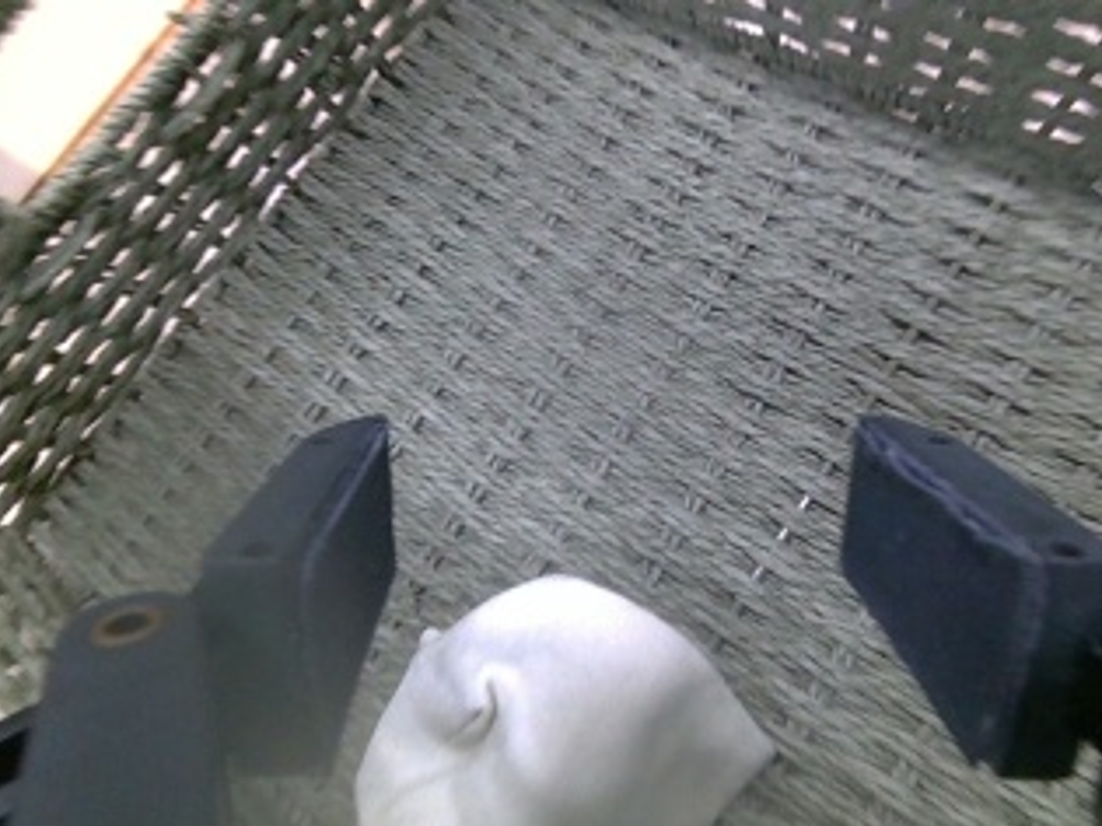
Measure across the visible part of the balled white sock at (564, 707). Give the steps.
Real size ≈ 8.2 cm
Endpoints: (386, 707), (743, 707)
Size in pixels = 743 - 386 = 357 px
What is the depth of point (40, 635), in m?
0.195
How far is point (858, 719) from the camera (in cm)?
17.5
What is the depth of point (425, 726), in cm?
16.4
